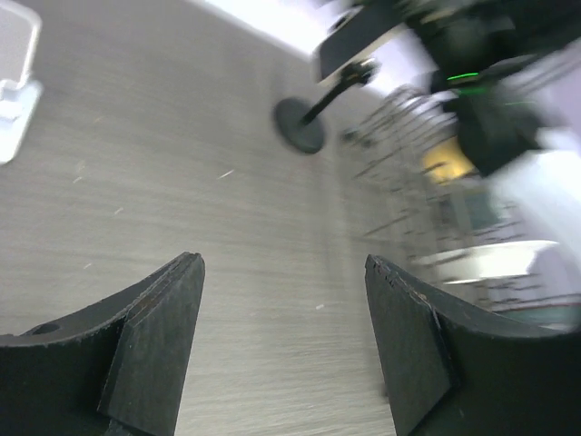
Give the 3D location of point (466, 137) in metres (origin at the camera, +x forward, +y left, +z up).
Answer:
(0.288, -0.142, 0.067)

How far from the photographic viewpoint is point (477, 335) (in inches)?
2.68

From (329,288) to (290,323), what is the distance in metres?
0.09

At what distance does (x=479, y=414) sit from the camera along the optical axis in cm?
6.8

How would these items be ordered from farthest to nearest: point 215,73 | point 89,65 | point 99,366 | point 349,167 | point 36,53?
point 349,167 > point 215,73 > point 89,65 > point 36,53 > point 99,366

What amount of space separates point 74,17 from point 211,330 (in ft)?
1.47

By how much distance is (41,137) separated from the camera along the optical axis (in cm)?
39.6

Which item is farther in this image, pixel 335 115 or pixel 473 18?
pixel 335 115

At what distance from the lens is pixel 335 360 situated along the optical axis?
0.51 meters

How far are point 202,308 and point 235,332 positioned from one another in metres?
0.05

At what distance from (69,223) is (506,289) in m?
0.85

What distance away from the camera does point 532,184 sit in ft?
0.94

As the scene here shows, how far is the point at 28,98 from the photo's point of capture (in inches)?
15.56

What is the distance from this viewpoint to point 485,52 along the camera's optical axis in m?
0.27

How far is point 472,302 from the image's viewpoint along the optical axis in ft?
2.41

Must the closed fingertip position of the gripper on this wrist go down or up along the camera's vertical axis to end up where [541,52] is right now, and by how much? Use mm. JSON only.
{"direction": "up", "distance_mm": 140}

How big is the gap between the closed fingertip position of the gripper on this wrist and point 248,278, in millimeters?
341

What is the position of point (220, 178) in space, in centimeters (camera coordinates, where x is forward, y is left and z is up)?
(51.1, 10.2, 5.9)

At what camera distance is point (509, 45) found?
0.862ft

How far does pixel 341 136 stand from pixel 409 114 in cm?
28.9

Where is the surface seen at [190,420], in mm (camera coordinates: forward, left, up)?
(379, 109, -215)

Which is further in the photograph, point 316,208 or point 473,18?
point 316,208

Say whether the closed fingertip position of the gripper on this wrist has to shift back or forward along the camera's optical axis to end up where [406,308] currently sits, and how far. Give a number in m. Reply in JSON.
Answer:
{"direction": "back", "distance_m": 0.047}

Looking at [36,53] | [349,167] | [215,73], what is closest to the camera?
[36,53]

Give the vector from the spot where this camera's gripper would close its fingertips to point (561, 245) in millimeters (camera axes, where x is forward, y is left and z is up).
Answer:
(149, -232, -4)

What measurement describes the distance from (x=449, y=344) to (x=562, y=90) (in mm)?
1023
